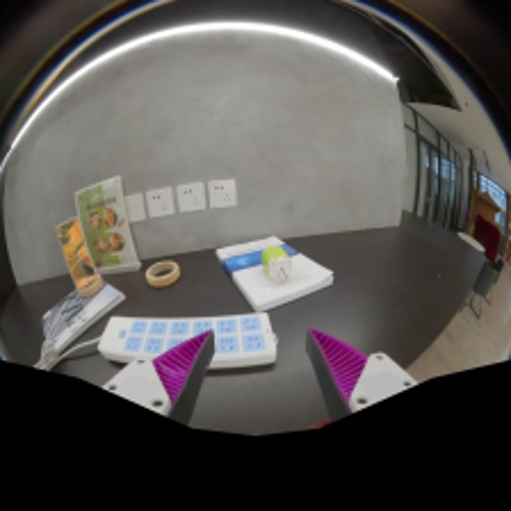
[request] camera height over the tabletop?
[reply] The camera is at 29.0 centimetres.
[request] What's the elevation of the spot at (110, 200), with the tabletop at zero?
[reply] It's 23.9 centimetres up.
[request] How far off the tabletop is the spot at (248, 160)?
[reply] Its height is 29.1 centimetres.
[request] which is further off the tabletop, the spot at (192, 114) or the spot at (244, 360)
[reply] It's the spot at (192, 114).
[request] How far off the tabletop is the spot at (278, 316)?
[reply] It's 0.0 centimetres up.
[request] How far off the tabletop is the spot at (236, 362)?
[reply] Its height is 1.9 centimetres.
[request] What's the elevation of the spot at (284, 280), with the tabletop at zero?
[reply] Its height is 2.6 centimetres.
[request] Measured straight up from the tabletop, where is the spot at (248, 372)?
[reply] Its height is 0.0 centimetres.
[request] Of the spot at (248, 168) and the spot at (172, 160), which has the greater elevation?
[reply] It's the spot at (172, 160).
